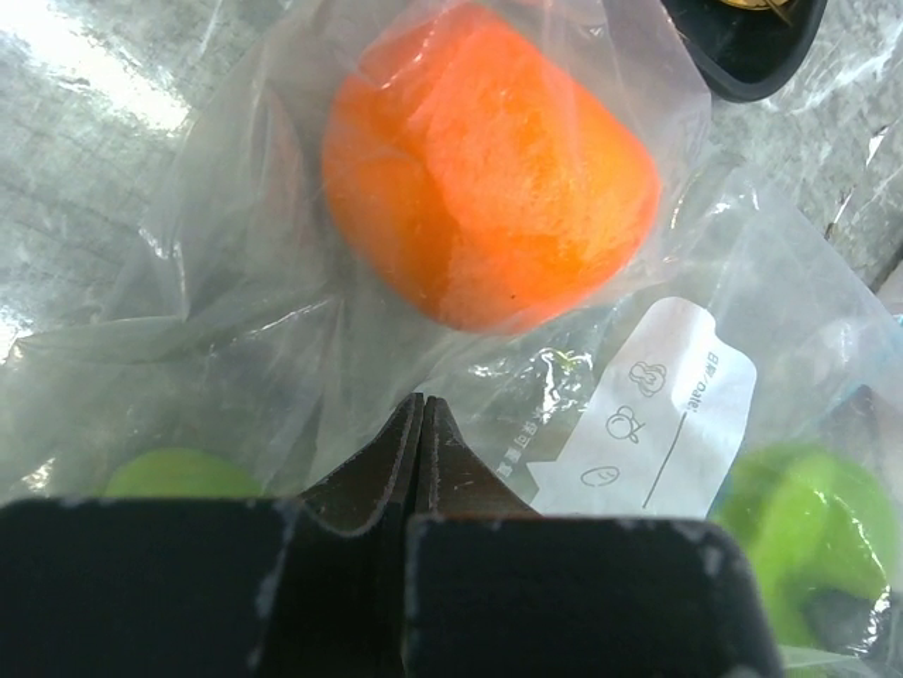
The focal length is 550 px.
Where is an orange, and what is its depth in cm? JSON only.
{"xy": [490, 189], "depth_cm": 11.5}
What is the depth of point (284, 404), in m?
0.16
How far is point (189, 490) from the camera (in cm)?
14.5
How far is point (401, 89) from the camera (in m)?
0.12
